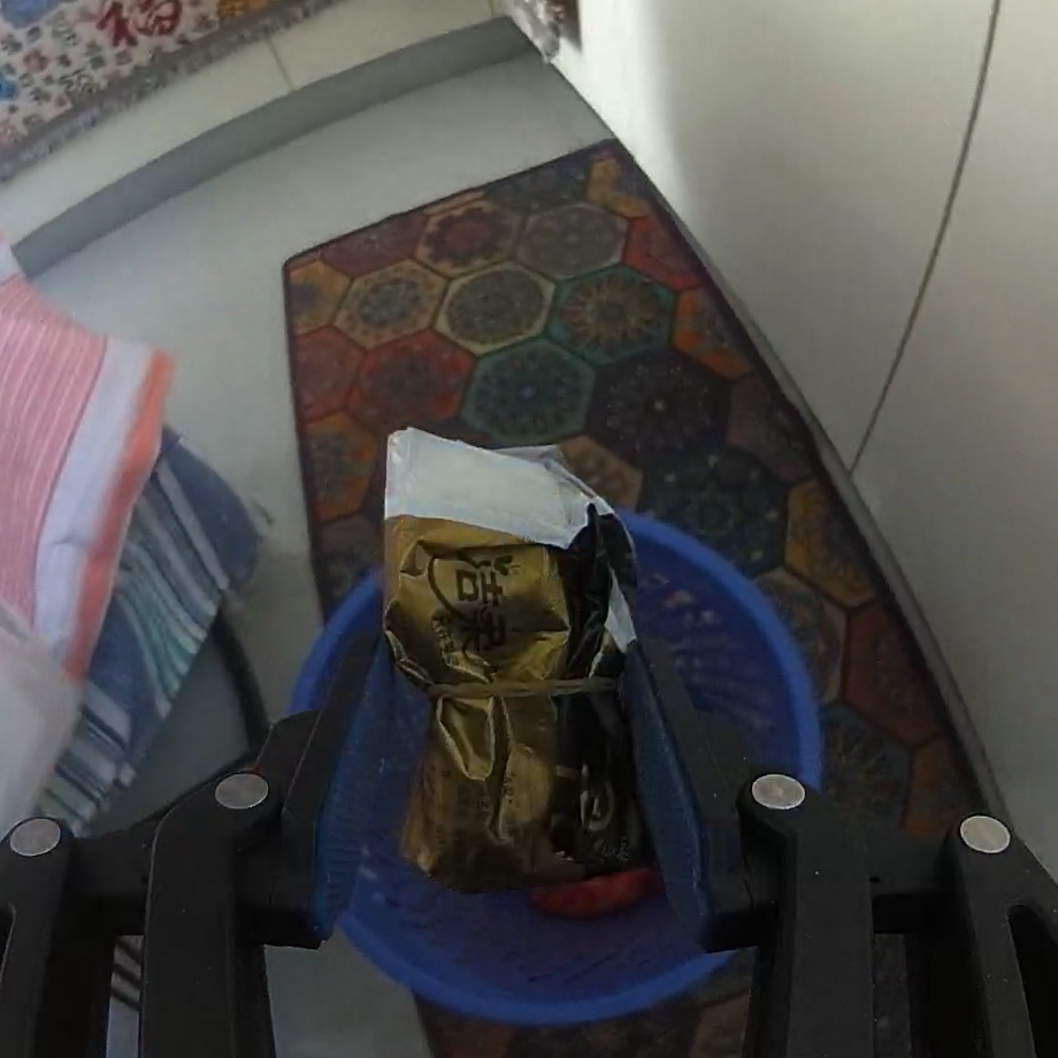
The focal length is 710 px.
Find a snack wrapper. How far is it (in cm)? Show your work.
Location: (506, 610)
Edges: (396, 663), (621, 652)
Span in the image = sqrt((621 - 396)^2 + (663 - 652)^2) = 225 px
Physical span ≈ 3.5 cm
Depth = focal length * physical span / span in the image = 710 * 3.5 / 225 = 11.0 cm
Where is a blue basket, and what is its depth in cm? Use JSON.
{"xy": [499, 958], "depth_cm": 30.5}
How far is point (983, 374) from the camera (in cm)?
28.7
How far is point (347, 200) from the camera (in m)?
0.917
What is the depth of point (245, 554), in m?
0.583
